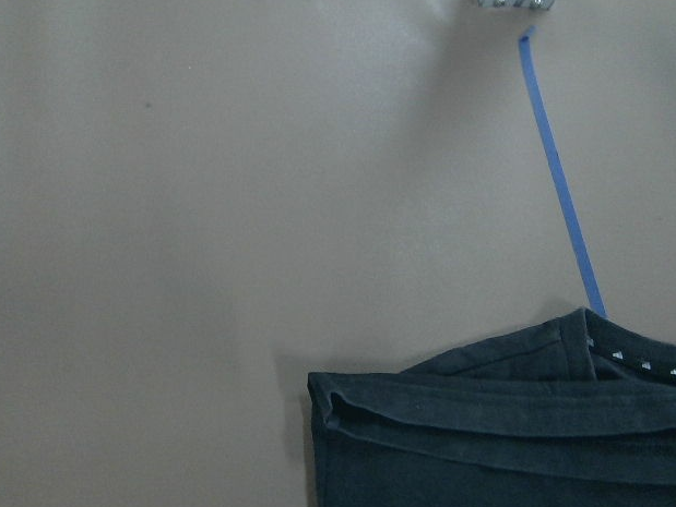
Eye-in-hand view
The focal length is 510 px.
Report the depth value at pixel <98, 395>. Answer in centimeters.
Approximately 26.2 cm.
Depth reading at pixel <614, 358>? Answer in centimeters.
Approximately 31.9 cm.
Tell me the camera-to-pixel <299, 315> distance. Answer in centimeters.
Approximately 29.6 cm.
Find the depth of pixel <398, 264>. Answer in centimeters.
Approximately 31.9 cm.
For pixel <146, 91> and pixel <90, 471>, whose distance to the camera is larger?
Pixel <146, 91>.
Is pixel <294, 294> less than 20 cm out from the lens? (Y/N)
N.
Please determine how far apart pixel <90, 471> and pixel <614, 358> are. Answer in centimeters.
Approximately 30.7 cm.
